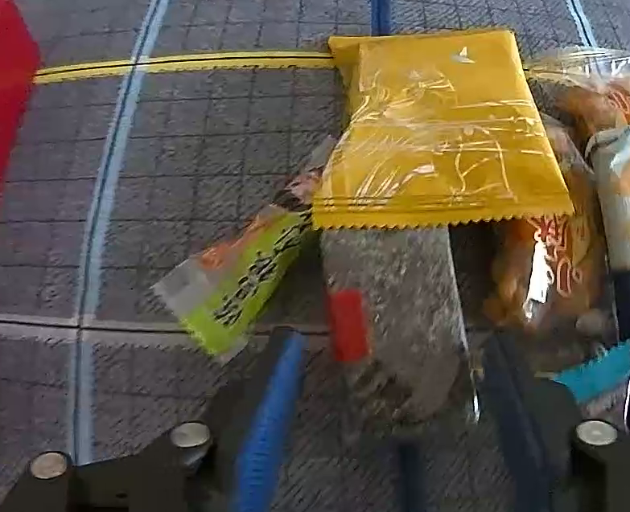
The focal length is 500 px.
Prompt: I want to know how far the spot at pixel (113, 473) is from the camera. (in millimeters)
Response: around 79 millimeters

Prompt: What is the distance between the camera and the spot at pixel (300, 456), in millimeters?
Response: around 138 millimeters

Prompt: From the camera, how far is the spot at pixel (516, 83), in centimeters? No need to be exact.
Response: around 15 centimeters

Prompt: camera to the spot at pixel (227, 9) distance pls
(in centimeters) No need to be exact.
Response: around 20 centimeters

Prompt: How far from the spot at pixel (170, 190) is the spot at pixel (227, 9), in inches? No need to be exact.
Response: around 4 inches

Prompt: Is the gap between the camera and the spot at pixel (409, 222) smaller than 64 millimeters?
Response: no

